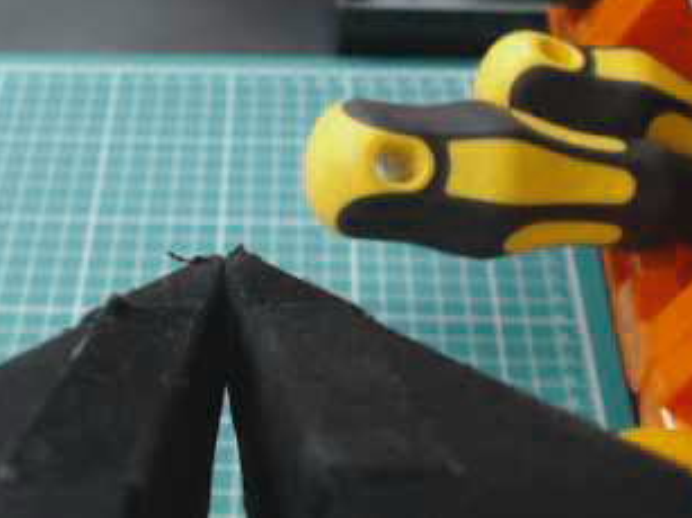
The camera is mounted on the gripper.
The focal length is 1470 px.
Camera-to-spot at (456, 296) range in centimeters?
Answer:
47.8
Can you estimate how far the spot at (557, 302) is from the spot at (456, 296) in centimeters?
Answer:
3.2
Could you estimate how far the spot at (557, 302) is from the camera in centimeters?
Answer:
48.0
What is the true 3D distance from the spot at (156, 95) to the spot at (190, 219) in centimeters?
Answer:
6.8
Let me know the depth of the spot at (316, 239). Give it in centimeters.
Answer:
49.2
